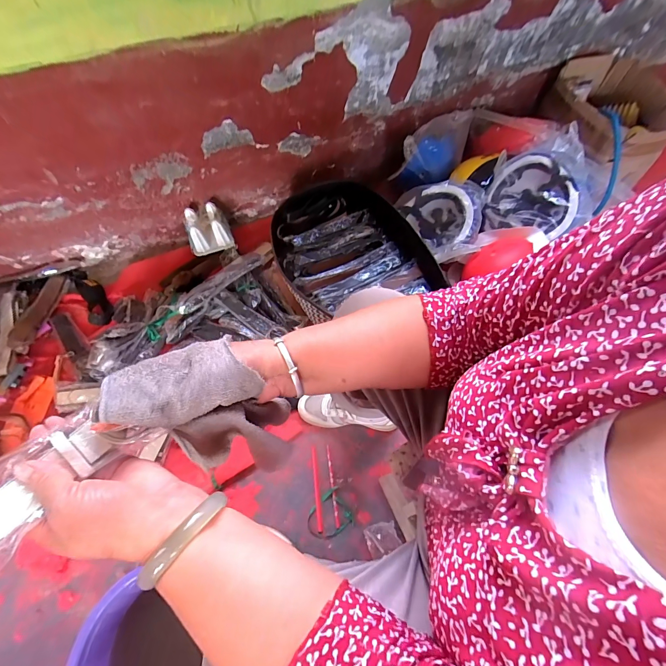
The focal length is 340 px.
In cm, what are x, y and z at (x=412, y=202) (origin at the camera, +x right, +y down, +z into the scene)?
(23.1, -38.0, 98.4)

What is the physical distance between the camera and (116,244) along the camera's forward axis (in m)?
1.028

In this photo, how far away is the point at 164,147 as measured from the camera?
0.851 meters

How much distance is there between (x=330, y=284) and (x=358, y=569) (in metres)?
0.614

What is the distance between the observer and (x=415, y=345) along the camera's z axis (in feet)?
1.114

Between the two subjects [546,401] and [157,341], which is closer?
[546,401]

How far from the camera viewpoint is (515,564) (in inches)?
7.41

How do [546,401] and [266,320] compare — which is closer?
[546,401]

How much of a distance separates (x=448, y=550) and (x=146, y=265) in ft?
3.537

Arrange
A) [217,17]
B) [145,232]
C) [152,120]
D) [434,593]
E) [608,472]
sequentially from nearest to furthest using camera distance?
[608,472]
[434,593]
[217,17]
[152,120]
[145,232]

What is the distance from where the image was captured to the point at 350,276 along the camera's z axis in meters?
0.864

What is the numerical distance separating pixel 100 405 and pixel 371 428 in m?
0.638

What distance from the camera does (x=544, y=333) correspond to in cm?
24.4

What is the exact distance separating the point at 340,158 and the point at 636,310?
1.047 metres

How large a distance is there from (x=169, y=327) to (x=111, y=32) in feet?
2.037

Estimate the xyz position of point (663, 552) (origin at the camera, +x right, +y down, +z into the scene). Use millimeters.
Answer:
(148, 98, 151)

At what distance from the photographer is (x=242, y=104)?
0.838 meters

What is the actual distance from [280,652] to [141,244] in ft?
3.677

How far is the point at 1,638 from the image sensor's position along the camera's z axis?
0.660 m

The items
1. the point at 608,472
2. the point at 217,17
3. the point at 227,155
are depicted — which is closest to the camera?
the point at 608,472

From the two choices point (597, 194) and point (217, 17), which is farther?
point (597, 194)

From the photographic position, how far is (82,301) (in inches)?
39.24

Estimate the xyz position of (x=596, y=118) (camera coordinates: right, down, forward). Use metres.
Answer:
(0.755, -0.614, 0.965)
